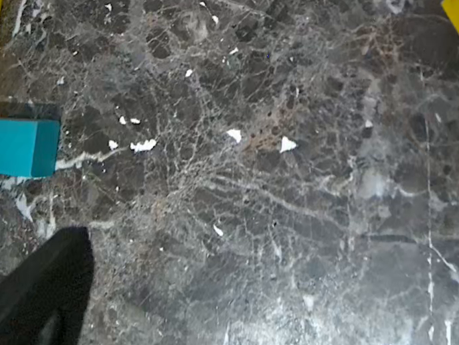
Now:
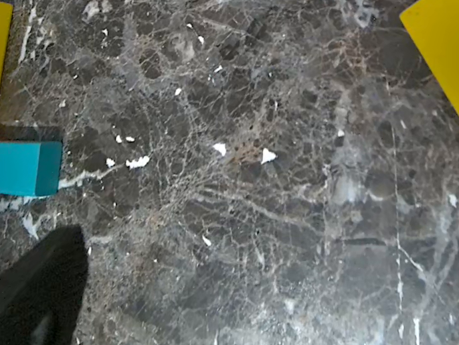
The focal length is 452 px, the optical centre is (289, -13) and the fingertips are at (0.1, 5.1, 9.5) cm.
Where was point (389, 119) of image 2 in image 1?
[423, 111]
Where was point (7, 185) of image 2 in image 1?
[0, 164]
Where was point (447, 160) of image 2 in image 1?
out of view
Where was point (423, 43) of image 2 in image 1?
out of view
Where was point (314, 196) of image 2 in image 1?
[338, 189]
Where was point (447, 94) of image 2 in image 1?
out of view
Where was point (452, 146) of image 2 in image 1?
out of view
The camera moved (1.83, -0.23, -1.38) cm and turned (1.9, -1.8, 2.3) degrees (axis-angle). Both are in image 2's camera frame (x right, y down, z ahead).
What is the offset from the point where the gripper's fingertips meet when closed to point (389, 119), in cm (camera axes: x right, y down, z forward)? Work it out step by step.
In image 1: (423, 111)
Lens distortion: small
Without the rotation = (423, 111) rotated by (-1.9, 1.8, -2.3) degrees = (445, 123)
Disparity in x = 445 - 389 = 56 px
Pixels from centre = 445 - 289 = 156 px
Depth = (focal length * move right - pixels from centre * move ahead) / disparity = (452 * 1.83 - 156 * (-1.38)) / 56 = (827.16 - (-215.28)) / 56 = 1042.44 / 56 = 18.6 cm
Right of the camera: about 4.1 cm
Down from the camera: about 5.0 cm
Offset = (right, down, depth) - fingertips = (4.1, 5.0, 18.6) - (0.1, 5.1, 9.5) = (4.0, -0.1, 9.1) cm
Would closing now pinch that exact spot? no
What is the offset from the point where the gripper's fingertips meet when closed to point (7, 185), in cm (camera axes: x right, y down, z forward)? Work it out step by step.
In image 1: (0, 164)
Lens distortion: small
Without the rotation = (0, 164) rotated by (-1.9, 1.8, -2.3) degrees = (23, 189)
Disparity in x = 23 - 7 = 16 px
Pixels from centre = 23 - 289 = -266 px
Depth = (focal length * move right - pixels from centre * move ahead) / disparity = (452 * 1.83 - (-266) * (-1.38)) / 16 = (827.16 - 367.08) / 16 = 460.08 / 16 = 28.8 cm
Right of the camera: about -18.0 cm
Down from the camera: about 11.7 cm
Offset = (right, down, depth) - fingertips = (-18.0, 11.7, 28.8) - (0.1, 5.1, 9.5) = (-18.1, 6.6, 19.3) cm
Would closing now pinch that exact spot? no
